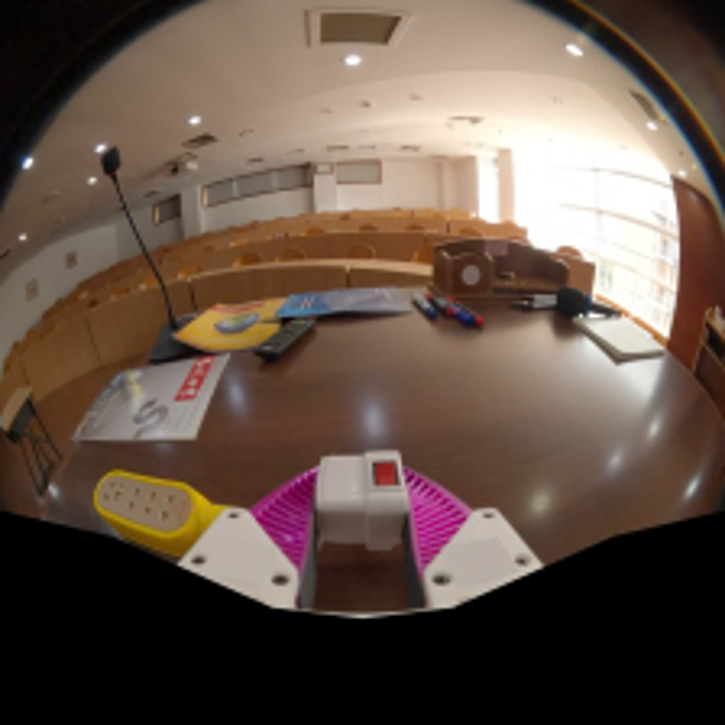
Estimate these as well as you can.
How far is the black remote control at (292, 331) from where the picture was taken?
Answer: Approximately 0.474 m.
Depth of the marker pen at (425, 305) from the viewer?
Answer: Approximately 0.574 m.
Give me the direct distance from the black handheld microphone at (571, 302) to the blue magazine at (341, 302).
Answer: Approximately 0.555 m.
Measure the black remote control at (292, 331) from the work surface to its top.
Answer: Approximately 0.020 m.
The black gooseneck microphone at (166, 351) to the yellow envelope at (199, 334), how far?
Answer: Approximately 0.075 m.
